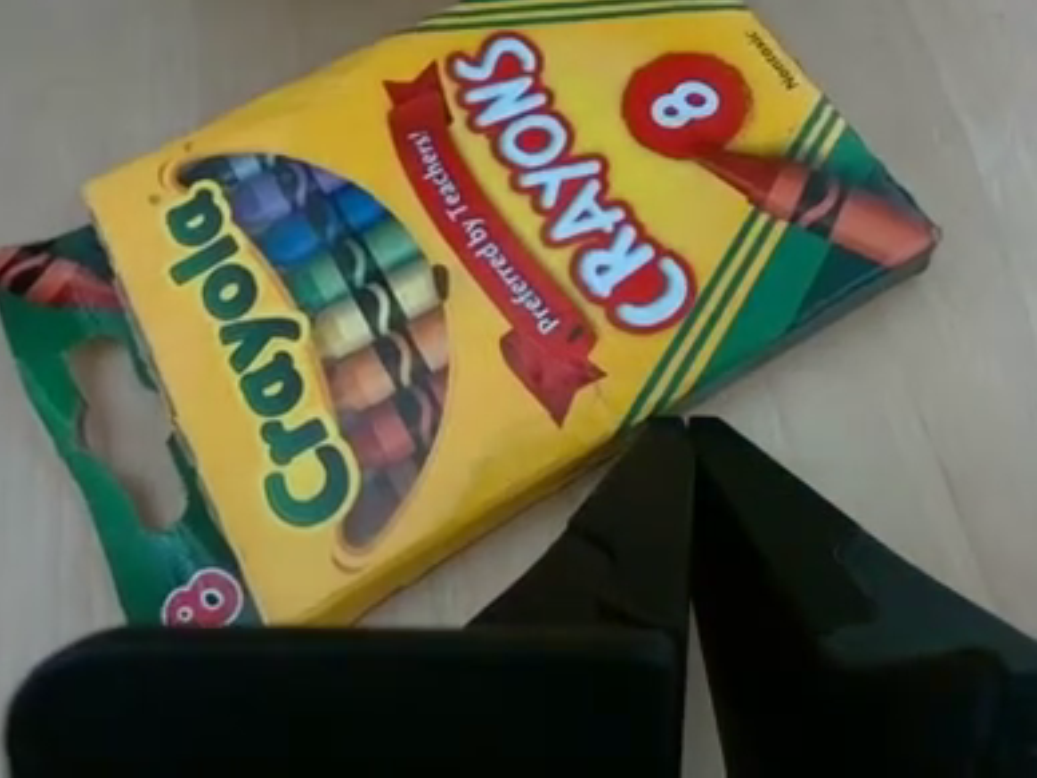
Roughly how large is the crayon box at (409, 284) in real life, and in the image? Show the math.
Actual span ≈ 12.3 cm
Opposite edges: (81, 487), (784, 53)
Span in pixels = √((784 - 81)² + (487 - 53)²) = 826 px
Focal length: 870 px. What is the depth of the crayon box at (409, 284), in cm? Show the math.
Distance from the camera = focal length × actual span / span in pixels = 870 × 12.3 / 826 = 13.0 cm
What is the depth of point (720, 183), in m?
0.13
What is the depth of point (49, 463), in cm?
12.9
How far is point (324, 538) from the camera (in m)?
0.11
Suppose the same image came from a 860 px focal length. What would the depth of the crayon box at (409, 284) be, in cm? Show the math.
Distance from the camera = focal length × actual span / span in pixels = 860 × 12.3 / 826 = 12.8 cm
